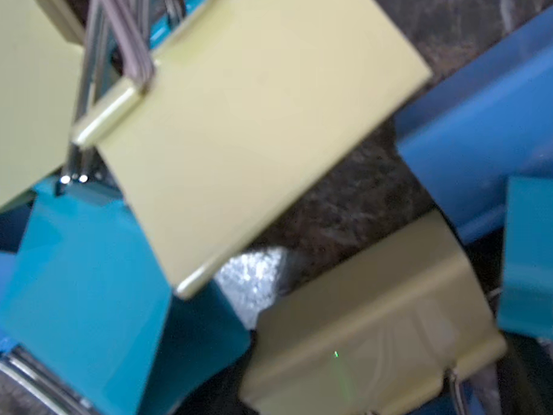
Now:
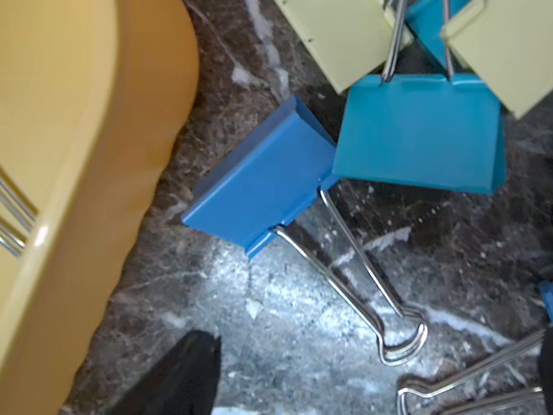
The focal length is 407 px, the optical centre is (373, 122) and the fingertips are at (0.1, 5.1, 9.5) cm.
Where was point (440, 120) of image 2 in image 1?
[110, 267]
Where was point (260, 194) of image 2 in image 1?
out of view
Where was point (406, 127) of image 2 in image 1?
[71, 265]
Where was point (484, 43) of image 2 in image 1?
[144, 158]
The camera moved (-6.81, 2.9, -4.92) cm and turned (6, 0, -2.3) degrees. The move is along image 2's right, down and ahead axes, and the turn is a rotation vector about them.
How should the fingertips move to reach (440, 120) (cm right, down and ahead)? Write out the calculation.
In image 1: (110, 267)
Lens distortion: small
With the camera's turn undone = (110, 267) rotated by (-6, 0, 2.3) degrees = (92, 306)
Disparity in x = 92 - 440 = -348 px
Pixels from centre = 92 - 373 = -281 px
Depth = (focal length · move right - pixels from centre · move ahead) / disparity = (407 · (-6.81) - (-281) · (-4.92)) / (-348) = (-2771.67 - 1382.52) / (-348) = -4154.19 / (-348) = 11.9 cm
Right of the camera = (x - centre x) · depth / focal length = (440 - 373) · 11.9 / 407 = 2.0 cm
Down from the camera = (y - centre y) · depth / focal length = (120 - 122) · 11.9 / 407 = -0.1 cm
From the fingertips = (right, down, depth) - fingertips = (2.0, -0.1, 11.9) - (0.1, 5.1, 9.5) = (1.9, -5.2, 2.4) cm
Would closing now pinch that exact spot? no
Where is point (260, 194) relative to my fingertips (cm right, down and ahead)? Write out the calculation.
In image 1: out of view, so can't triangulate
Estimated depth ≈ 13.8 cm
Right of the camera = (x - centre x) · depth / focal length = (260 - 373) · 13.8 / 407 = -3.8 cm
Down from the camera = (y - centre y) · depth / focal length = (194 - 122) · 13.8 / 407 = 2.4 cm
From the fingertips = (right, down, depth) - fingertips = (-3.8, 2.4, 13.8) - (0.1, 5.1, 9.5) = (-3.9, -2.7, 4.3) cm
Would closing now pinch that exact spot? no
